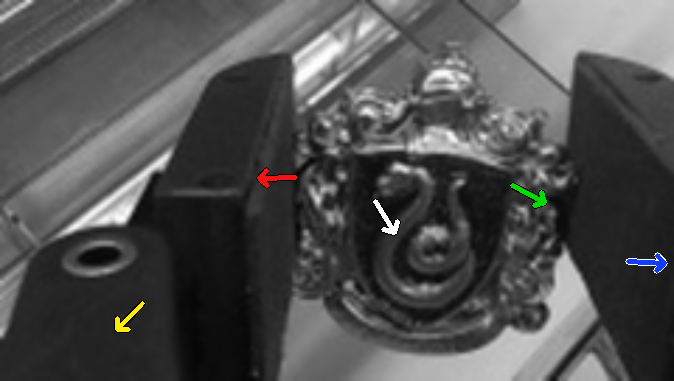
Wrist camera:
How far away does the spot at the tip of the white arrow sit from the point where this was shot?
About 10.7 cm.
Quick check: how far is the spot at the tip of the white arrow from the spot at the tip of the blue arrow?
I get 3.5 cm.
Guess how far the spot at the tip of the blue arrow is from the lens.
Roughly 8.4 cm from the viewpoint.
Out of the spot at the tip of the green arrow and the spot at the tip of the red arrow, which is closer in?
Should be the spot at the tip of the red arrow.
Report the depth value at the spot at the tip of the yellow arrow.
6.9 cm.
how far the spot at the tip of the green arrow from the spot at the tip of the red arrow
Just about 4.0 cm.
